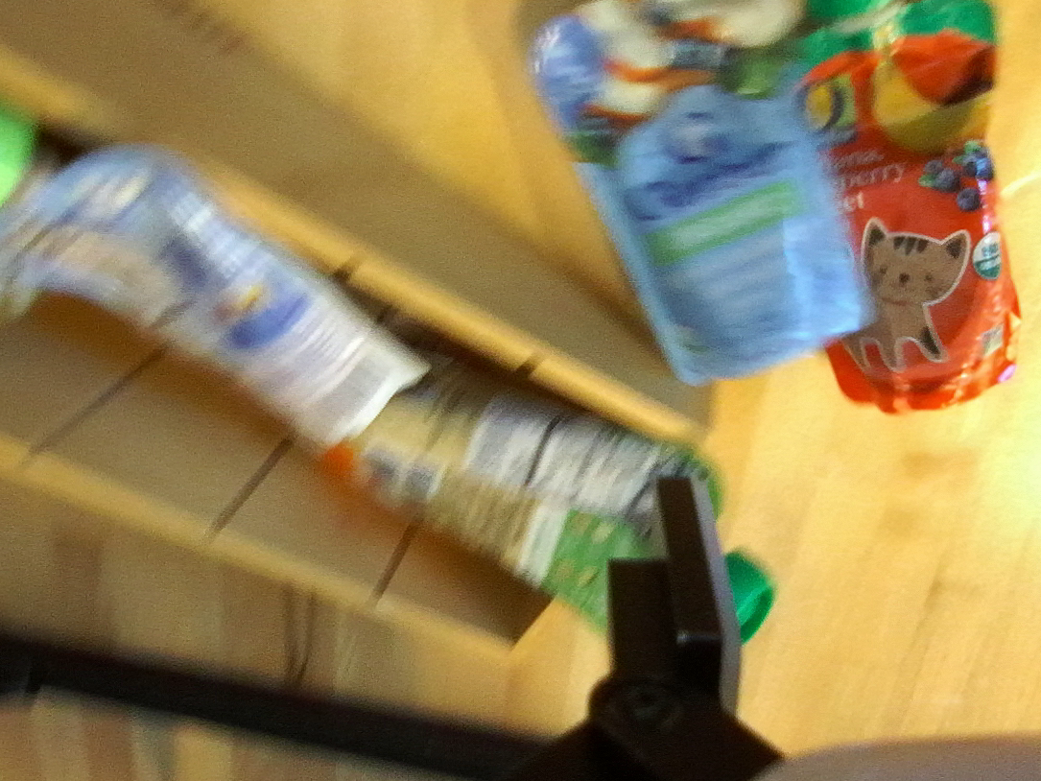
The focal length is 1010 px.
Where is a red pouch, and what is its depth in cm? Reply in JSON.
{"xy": [909, 156], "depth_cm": 30.0}
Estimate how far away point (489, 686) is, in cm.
48.1
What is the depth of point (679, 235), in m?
0.337
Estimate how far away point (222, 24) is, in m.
0.348
